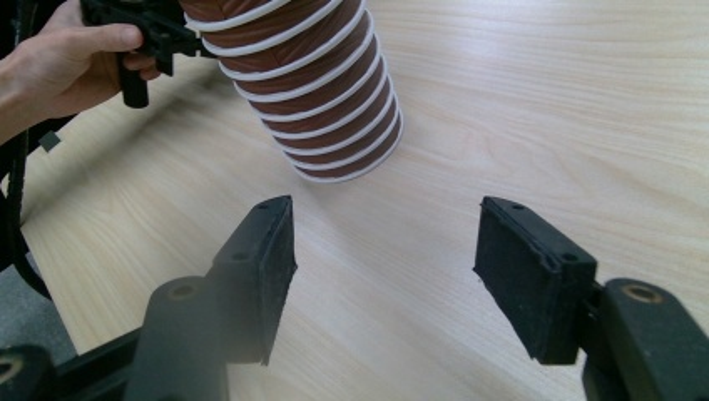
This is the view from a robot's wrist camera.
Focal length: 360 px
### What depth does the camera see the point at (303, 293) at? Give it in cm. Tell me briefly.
The distance between the lens and the point at (303, 293) is 20.3 centimeters.

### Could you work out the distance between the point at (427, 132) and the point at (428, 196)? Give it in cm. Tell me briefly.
From the point at (427, 132) to the point at (428, 196) it is 5.1 centimeters.

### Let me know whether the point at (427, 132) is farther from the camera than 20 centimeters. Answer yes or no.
yes

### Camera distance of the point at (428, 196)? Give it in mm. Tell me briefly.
The camera is separated from the point at (428, 196) by 212 millimeters.

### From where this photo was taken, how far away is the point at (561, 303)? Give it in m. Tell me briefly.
The point at (561, 303) lies at roughly 0.073 meters from the camera.

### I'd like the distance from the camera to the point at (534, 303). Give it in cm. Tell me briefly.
The estimated depth of the point at (534, 303) from the camera is 7.9 centimeters.

